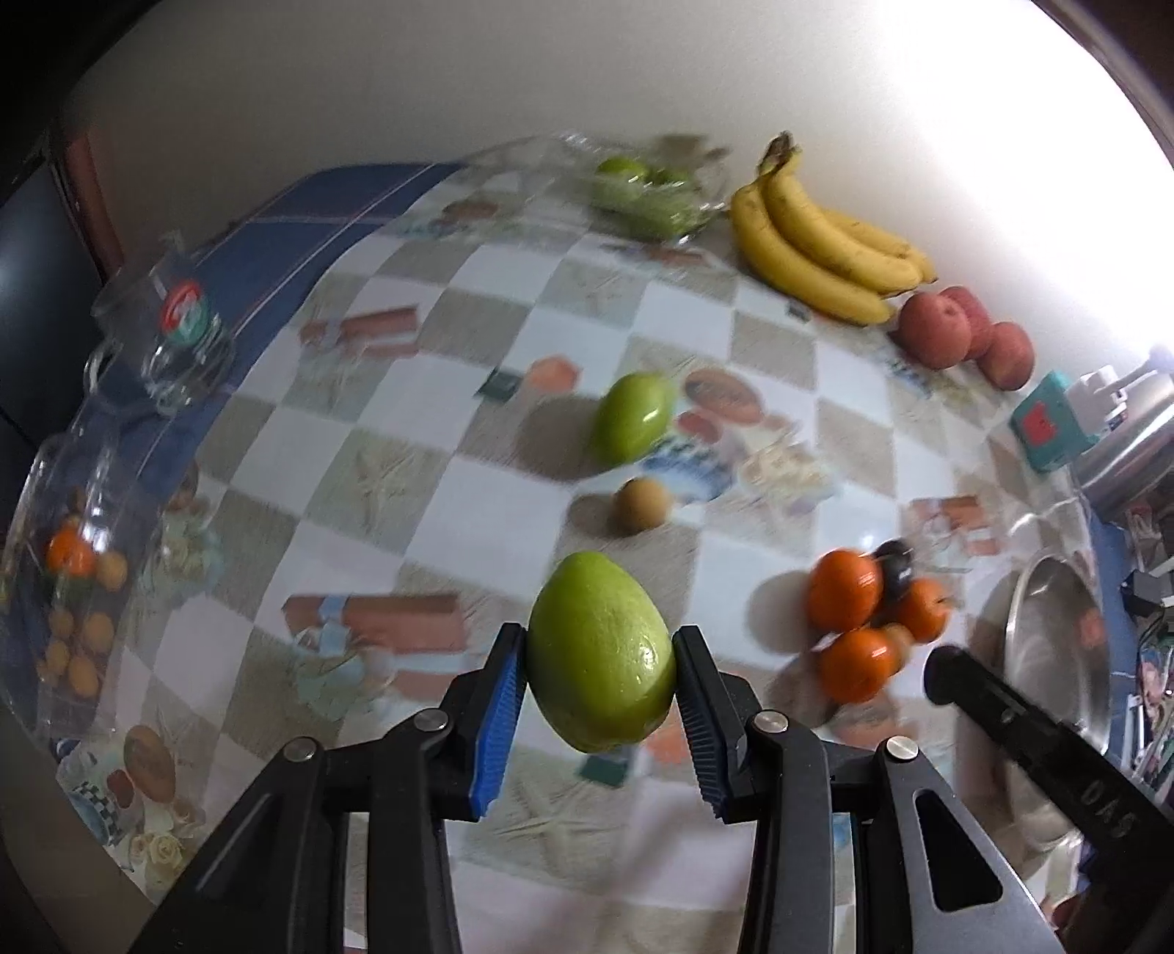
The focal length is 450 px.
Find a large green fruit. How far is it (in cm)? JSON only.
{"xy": [601, 671], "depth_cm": 9.8}
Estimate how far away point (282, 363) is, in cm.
24.0
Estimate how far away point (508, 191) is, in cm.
35.6
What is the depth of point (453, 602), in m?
0.193
